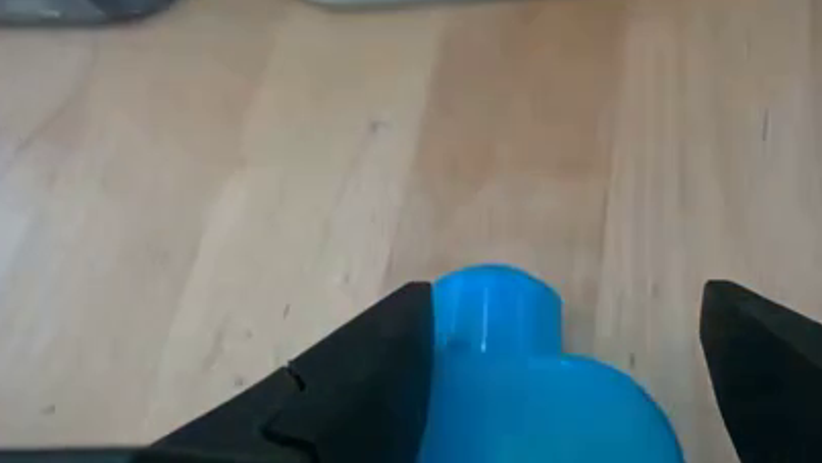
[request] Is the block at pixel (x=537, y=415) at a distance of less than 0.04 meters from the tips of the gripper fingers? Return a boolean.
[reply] True
